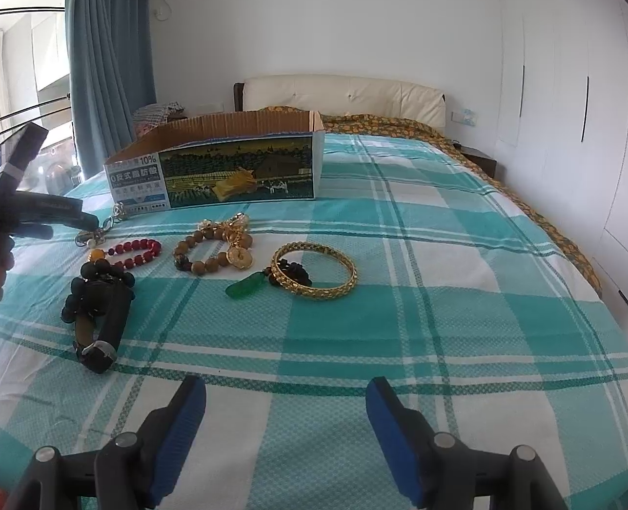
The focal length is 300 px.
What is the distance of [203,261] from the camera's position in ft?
0.831

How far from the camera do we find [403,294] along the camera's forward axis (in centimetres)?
21.7

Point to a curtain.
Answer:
[109,59]

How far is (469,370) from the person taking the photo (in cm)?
15.6

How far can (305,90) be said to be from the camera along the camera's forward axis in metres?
2.145

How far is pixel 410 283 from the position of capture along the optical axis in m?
0.229

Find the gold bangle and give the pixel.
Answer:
(314, 270)

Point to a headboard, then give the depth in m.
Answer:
[339, 94], 2.150 m

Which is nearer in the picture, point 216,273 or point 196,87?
point 216,273

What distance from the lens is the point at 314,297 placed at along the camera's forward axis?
0.208 m

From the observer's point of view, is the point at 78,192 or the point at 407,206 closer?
the point at 407,206

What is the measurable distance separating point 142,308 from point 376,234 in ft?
0.731

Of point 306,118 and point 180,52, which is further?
point 180,52

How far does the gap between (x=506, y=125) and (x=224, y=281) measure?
117.68 inches

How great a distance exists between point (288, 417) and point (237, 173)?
0.285 m

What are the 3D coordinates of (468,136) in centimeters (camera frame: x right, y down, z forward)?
(146.5, -116.6, 242.4)

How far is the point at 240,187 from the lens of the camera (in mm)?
351

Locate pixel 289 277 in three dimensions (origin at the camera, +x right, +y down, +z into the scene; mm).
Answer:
(-18, 16, 218)

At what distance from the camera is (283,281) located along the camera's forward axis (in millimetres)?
210

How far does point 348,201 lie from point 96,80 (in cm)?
195.2
